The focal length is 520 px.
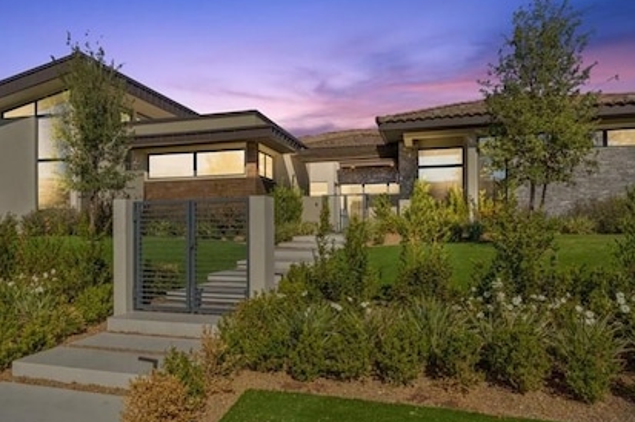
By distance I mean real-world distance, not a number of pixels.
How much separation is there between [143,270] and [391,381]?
184 inches

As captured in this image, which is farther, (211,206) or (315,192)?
(315,192)

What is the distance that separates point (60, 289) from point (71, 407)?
4.40 metres

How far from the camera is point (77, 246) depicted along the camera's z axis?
10.4 meters

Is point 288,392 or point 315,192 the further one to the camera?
point 315,192

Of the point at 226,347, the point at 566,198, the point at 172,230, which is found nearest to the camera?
the point at 226,347

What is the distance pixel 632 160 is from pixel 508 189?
38.4ft

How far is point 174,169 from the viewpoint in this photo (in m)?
21.1

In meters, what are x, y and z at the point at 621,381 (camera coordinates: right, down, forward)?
(3.17, 1.80, 5.71)

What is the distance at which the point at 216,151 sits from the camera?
2066 centimetres

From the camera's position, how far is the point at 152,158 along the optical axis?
21381 mm

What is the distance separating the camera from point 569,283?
704 centimetres

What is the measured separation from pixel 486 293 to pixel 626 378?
172 cm

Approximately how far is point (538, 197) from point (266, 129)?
967 centimetres

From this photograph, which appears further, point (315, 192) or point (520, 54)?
point (315, 192)

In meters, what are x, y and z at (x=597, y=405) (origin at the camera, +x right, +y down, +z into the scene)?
(2.71, 1.91, 5.27)

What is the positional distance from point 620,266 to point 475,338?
2.83m

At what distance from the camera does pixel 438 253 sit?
765cm

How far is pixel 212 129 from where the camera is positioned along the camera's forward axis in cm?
1999

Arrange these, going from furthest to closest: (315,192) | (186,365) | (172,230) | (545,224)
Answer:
(315,192) → (172,230) → (545,224) → (186,365)

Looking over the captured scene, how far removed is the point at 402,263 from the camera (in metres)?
8.09

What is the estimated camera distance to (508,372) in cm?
548

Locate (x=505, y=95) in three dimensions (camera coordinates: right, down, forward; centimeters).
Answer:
(458, -283, 1345)
